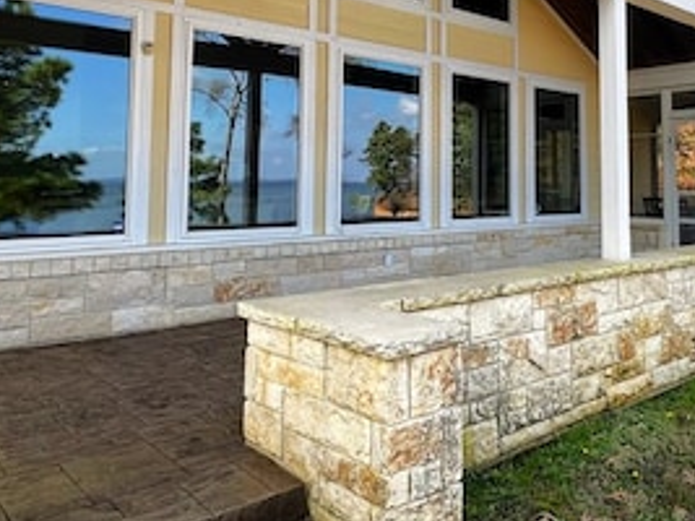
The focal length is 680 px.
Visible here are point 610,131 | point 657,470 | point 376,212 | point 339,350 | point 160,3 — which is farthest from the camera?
point 376,212

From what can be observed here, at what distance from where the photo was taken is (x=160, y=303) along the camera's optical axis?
5.45 metres

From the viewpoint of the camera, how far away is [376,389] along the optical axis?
254cm

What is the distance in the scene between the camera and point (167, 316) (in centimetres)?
549

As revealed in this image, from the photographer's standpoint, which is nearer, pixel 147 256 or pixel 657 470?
pixel 657 470

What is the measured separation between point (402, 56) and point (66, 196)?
3.49 metres

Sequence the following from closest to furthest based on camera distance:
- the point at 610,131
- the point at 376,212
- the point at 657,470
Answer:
the point at 657,470 < the point at 610,131 < the point at 376,212

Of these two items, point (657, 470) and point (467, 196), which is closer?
point (657, 470)

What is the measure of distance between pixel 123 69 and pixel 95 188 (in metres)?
0.92

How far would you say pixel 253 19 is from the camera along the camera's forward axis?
18.7 ft

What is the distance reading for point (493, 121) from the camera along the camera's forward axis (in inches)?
307

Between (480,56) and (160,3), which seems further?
(480,56)

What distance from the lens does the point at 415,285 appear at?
3.59 meters

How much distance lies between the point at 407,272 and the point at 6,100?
3.83 metres

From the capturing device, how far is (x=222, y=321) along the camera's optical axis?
568 centimetres

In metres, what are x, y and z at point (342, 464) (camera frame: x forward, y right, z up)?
(2.72, 0.00, -0.71)

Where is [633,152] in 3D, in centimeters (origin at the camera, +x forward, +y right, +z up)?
(939, 417, 161)

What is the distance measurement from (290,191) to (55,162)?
75.9 inches

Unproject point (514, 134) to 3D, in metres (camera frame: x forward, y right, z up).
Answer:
(7.94, 2.03, 1.57)

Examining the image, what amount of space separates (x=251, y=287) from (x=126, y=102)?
1787 mm

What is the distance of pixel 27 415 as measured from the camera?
3712mm

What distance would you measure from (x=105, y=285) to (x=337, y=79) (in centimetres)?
267

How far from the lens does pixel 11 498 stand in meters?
2.84
